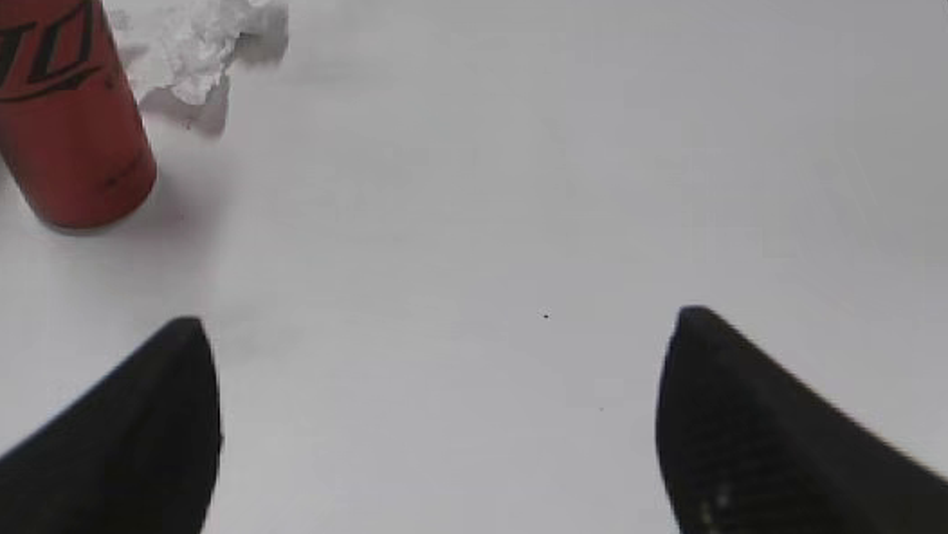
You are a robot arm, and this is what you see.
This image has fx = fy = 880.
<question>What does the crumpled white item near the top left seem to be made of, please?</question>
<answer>Thin paper, perhaps tissue</answer>
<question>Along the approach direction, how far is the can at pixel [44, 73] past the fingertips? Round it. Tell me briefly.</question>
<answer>8 in along the approach axis.</answer>
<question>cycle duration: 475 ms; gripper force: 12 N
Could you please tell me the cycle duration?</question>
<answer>The cycle duration is 475 ms.</answer>
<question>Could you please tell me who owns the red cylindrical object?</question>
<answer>Sorry, the photo can't show that.</answer>
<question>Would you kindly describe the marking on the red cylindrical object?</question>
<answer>It has large, slanted black lettering, only part of which is in view.</answer>
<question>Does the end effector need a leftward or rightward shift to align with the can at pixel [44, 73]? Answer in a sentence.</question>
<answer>I'd say left.</answer>
